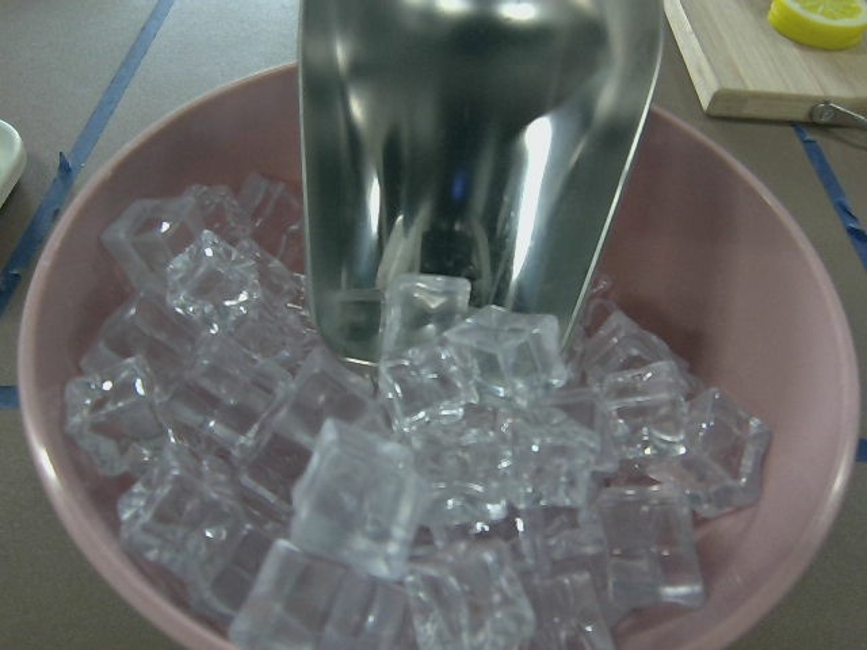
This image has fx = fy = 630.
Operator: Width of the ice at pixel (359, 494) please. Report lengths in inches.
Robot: 1.1 inches
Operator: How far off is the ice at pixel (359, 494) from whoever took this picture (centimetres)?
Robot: 14.5 centimetres
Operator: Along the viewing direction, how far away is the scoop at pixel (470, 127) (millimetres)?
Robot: 184 millimetres
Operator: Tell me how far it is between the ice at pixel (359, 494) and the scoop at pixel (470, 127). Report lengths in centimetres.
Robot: 10.8 centimetres
